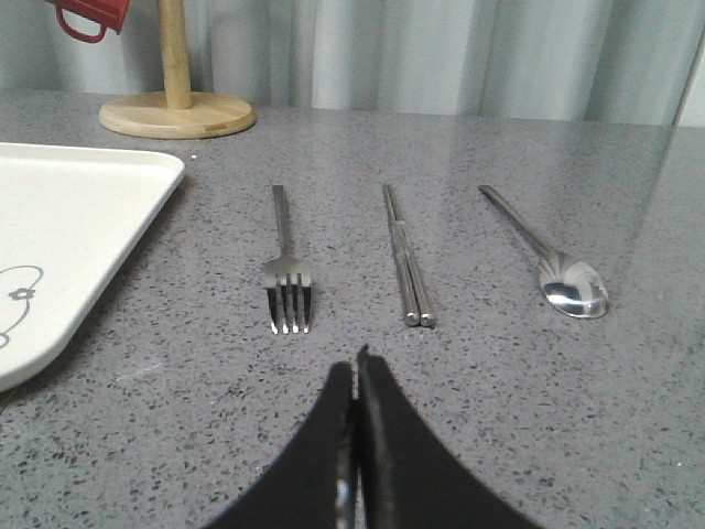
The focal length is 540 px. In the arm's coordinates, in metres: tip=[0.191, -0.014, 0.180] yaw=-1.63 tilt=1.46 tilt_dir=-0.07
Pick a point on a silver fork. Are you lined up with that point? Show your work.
Silver fork: pixel (288, 274)
Spot straight below the gripper: below the image
Gap right in the image ≈ -0.035 m
Gap up in the image ≈ 0.161 m
Image right, in the arm's axes = (cos(yaw), sin(yaw)) = (cos(-1.63), sin(-1.63)) = (-0.059, -0.998)
Image up, in the arm's axes = (-sin(yaw), cos(yaw)) = (0.998, -0.059)
Move = gap right · image right + gap up · image up = -0.035 · (-0.059, -0.998) + 0.161 · (0.998, -0.059) = (0.163, 0.025) m
New position = tip + move = (0.191, -0.014) + (0.163, 0.025) = (0.354, 0.011) m
Length of the move = √(0.163² + 0.025²) = 0.165 m
Lined up (within 0.02 m)? 0.165 ≥ 0.02, so no
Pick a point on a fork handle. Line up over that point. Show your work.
Fork handle: pixel (280, 195)
Spot straight below the gripper: below the image
Gap right in the image ≈ -0.052 m
Gap up in the image ≈ 0.280 m
Image right, in the arm's axes = (cos(yaw), sin(yaw)) = (cos(-1.63), sin(-1.63)) = (-0.059, -0.998)
Image up, in the arm's axes = (-sin(yaw), cos(yaw)) = (0.998, -0.059)
Move = gap right · image right + gap up · image up = -0.052 · (-0.059, -0.998) + 0.280 · (0.998, -0.059) = (0.283, 0.035) m
New position = tip + move = (0.191, -0.014) + (0.283, 0.035) = (0.474, 0.021) m
Length of the move = √(0.283² + 0.035²) = 0.285 m
Already lined up (within 0.02 m)? 0.285 ≥ 0.02, so no
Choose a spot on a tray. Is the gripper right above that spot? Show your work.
Tray: pixel (79, 206)
Spot straight below the gripper: below the image
Gap right in the image ≈ -0.178 m
Gap up in the image ≈ 0.241 m
Image right, in the arm's axes = (cos(yaw), sin(yaw)) = (cos(-1.63), sin(-1.63)) = (-0.059, -0.998)
Image up, in the arm's axes = (-sin(yaw), cos(yaw)) = (0.998, -0.059)
Move = gap right · image right + gap up · image up = -0.178 · (-0.059, -0.998) + 0.241 · (0.998, -0.059) = (0.251, 0.163) m
New position = tip + move = (0.191, -0.014) + (0.251, 0.163) = (0.442, 0.149) m
Length of the move = √(0.251² + 0.163²) = 0.299 m
Lined up (within 0.02 m)? 0.299 ≥ 0.02, so no
